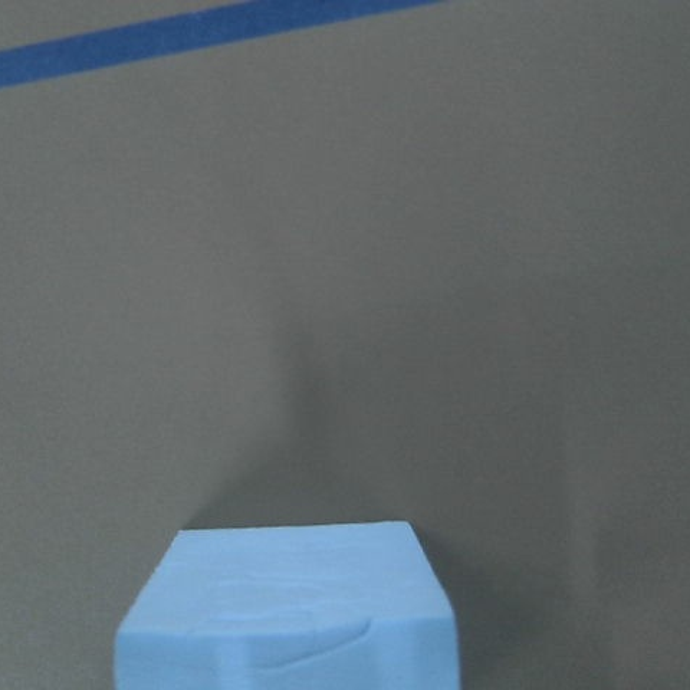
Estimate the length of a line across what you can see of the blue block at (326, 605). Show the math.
True size ≈ 6.0 cm
Endpoints: (132, 605), (449, 605)
Size in pixels = 449 - 132 = 317 px
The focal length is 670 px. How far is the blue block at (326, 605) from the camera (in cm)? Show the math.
Depth = focal length × true size / size in pixels = 670 × 6.0 / 317 = 12.7 cm
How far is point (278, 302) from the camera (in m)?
0.177
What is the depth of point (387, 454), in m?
0.178
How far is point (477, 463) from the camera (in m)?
0.177
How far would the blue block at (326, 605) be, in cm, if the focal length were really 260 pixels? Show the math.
Depth = focal length × true size / size in pixels = 260 × 6.0 / 317 = 4.9 cm
